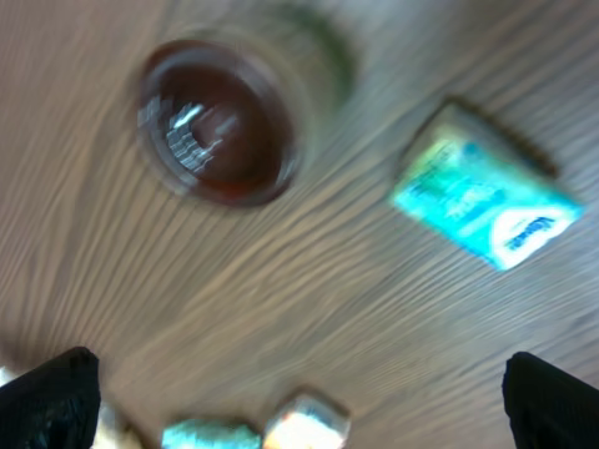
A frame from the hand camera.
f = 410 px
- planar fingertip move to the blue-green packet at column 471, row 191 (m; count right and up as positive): [0.072, 0.008]
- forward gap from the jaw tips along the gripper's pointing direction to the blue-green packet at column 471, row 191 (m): 0.100
